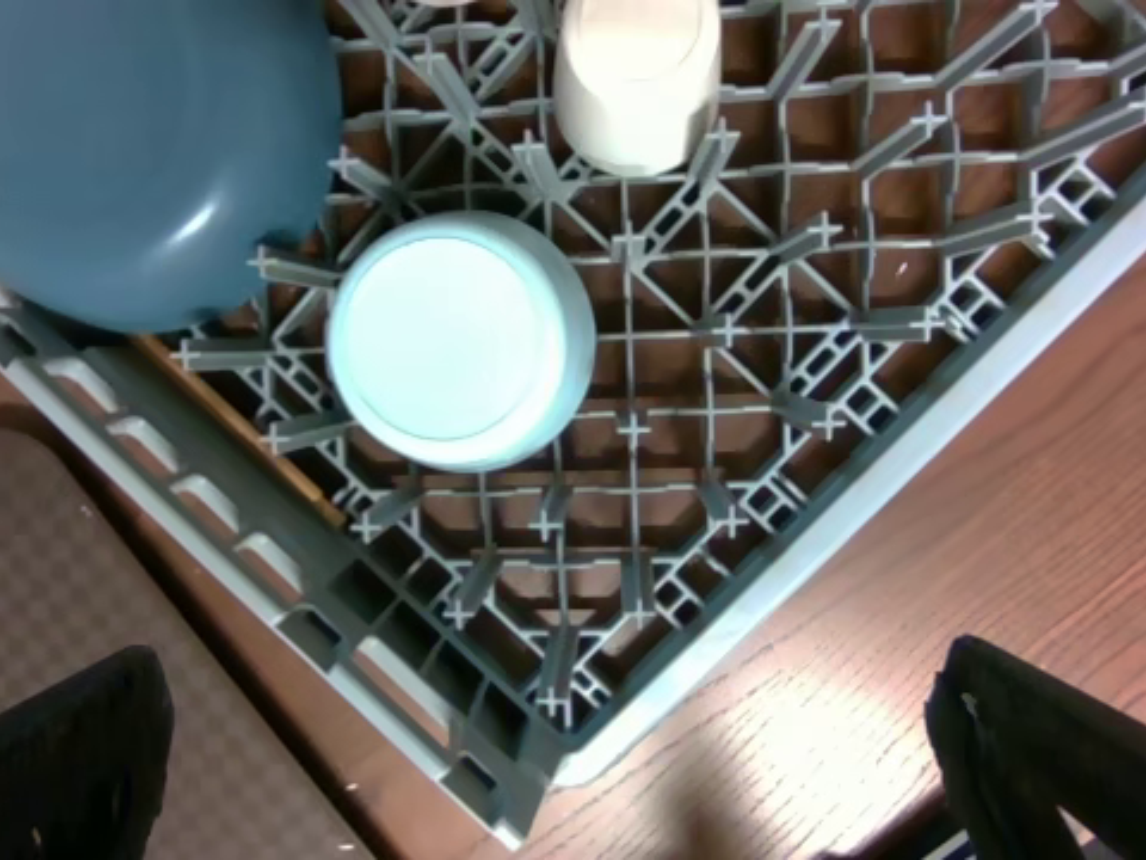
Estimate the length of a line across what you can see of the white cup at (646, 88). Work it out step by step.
Actual size ~ 6.3 cm
Edges: (555, 88), (717, 88)
Apparent size = 717 - 555 = 162 px
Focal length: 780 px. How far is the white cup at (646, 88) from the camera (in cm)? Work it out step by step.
Depth = focal length * actual size / apparent size = 780 * 6.3 / 162 = 30.3 cm
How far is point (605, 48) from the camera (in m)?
0.281
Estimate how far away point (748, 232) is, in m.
0.374
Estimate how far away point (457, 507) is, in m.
0.408
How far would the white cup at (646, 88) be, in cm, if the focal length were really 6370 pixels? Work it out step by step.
Depth = focal length * actual size / apparent size = 6370 * 6.3 / 162 = 247.7 cm
